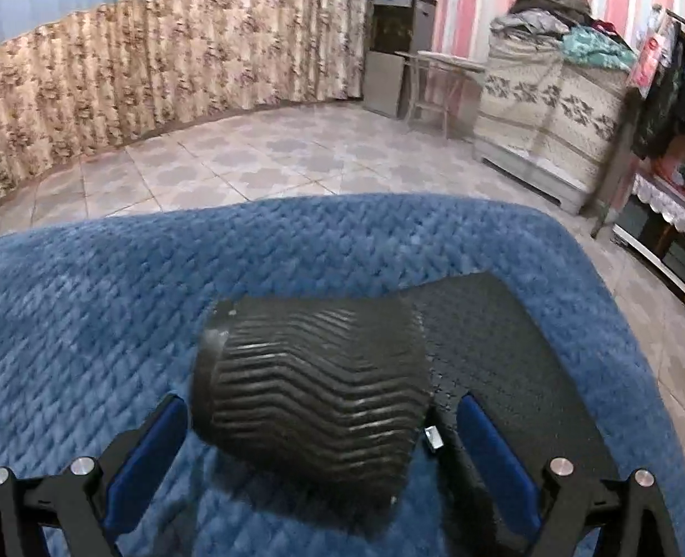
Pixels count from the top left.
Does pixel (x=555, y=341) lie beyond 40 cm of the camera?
nope
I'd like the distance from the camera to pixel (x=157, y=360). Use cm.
15.1 cm
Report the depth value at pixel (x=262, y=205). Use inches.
9.8 in
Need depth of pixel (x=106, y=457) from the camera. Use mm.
62 mm
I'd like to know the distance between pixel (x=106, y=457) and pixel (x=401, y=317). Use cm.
10.6 cm
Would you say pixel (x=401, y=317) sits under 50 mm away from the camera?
nope
